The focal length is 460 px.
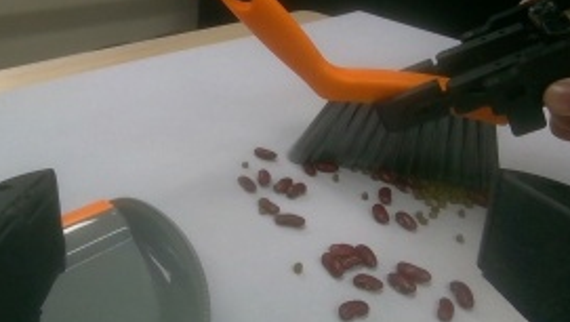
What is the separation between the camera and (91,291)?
208mm

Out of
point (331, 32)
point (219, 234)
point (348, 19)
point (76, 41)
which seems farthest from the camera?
point (76, 41)

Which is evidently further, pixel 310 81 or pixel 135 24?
pixel 135 24

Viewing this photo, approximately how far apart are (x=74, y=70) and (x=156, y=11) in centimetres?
134.1

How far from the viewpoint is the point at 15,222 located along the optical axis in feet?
0.218

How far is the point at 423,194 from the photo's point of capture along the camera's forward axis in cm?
32.1

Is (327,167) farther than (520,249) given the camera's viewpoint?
Yes

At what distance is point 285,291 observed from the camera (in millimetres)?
231

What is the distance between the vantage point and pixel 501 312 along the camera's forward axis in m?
0.241

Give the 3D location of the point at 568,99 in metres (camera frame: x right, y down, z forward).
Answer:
(0.136, -0.030, 0.240)

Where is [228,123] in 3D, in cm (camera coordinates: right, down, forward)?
(-4.7, -3.1, 37.1)

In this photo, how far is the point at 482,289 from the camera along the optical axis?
9.98 inches

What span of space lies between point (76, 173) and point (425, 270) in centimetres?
22.0

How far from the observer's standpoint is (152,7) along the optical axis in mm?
1676

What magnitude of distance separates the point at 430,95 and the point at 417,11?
0.766 m

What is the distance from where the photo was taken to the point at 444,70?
0.300 meters

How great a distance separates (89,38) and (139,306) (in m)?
1.547

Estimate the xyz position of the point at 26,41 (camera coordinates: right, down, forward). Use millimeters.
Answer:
(-833, -388, 1371)

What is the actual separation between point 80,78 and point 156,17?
142.3 centimetres

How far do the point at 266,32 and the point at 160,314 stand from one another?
168mm

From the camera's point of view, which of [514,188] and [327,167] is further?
[327,167]

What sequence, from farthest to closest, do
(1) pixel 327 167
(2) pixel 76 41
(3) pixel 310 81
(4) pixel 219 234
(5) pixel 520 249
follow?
(2) pixel 76 41 > (1) pixel 327 167 > (3) pixel 310 81 > (4) pixel 219 234 > (5) pixel 520 249

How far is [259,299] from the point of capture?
0.735ft
